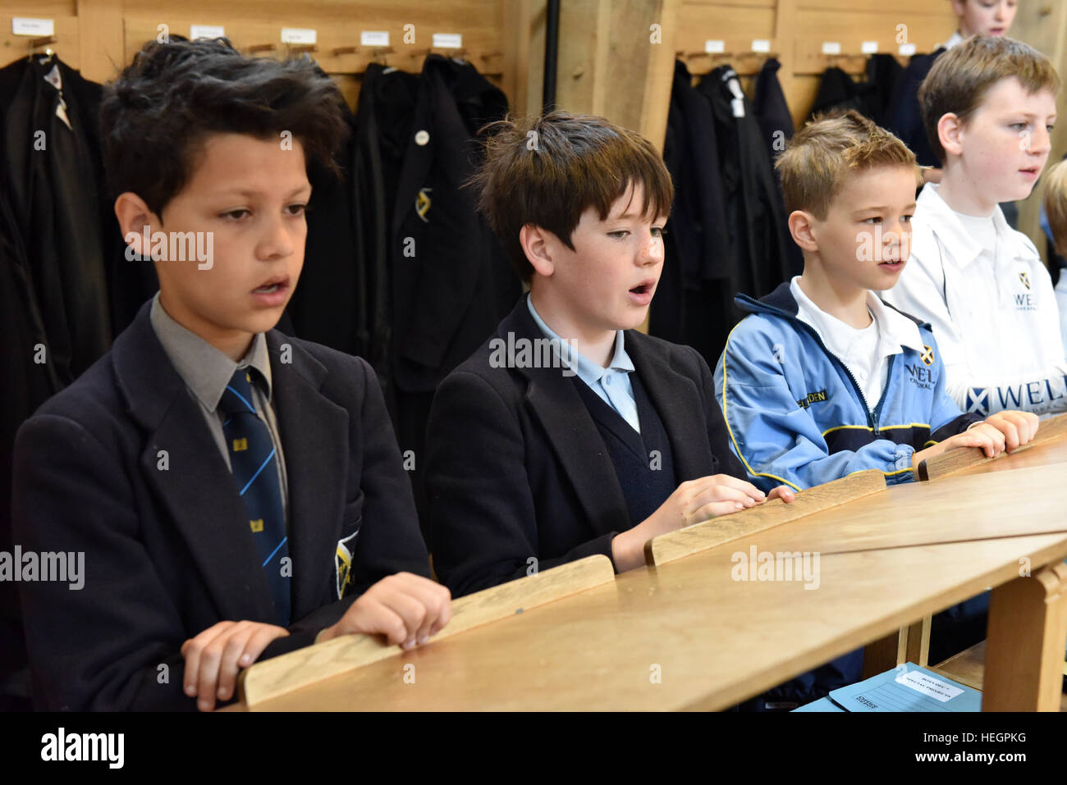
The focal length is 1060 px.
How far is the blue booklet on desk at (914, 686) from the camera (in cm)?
165.3
